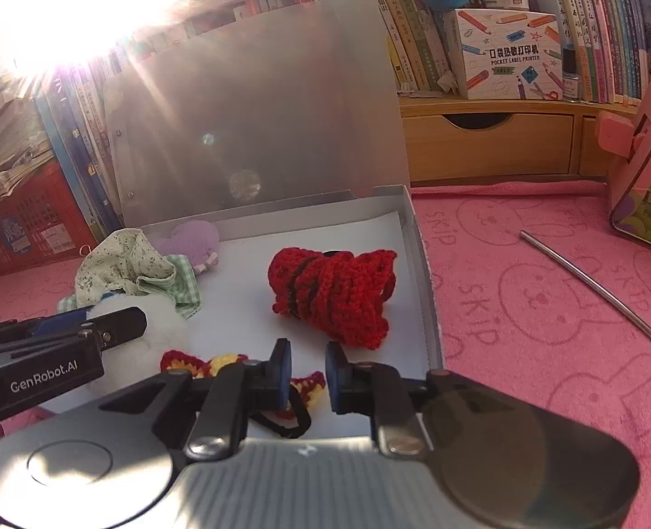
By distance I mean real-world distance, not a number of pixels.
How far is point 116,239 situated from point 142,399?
0.207m

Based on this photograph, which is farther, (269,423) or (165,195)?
(165,195)

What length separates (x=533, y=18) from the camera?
22.3 cm

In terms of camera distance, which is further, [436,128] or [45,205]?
[45,205]

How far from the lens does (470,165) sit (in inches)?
12.55

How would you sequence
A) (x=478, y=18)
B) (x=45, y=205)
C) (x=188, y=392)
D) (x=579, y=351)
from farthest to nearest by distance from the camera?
(x=45, y=205)
(x=478, y=18)
(x=579, y=351)
(x=188, y=392)

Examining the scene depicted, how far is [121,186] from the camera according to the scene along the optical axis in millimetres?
334

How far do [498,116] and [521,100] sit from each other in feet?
0.112

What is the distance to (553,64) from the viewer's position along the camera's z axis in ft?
0.807

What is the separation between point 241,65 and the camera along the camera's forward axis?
0.282 meters

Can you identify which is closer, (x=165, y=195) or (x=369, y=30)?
(x=369, y=30)

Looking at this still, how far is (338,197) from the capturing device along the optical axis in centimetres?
29.5

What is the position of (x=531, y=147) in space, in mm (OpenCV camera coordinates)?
(219, -123, 297)

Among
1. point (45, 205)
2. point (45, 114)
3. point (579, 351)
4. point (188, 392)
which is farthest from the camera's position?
point (45, 205)

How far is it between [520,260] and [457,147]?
0.140 metres

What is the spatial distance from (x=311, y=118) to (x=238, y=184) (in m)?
0.099

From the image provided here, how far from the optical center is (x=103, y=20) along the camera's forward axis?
0.898 feet

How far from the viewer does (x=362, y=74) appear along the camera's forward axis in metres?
0.268

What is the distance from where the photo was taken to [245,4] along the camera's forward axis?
267 mm

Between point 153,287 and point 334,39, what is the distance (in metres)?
0.260

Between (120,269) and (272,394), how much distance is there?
204 millimetres

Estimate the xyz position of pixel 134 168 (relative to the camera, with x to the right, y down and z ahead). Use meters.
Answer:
(-0.213, -0.109, 0.328)

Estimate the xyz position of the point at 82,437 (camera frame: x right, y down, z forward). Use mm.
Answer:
(-48, 35, 48)
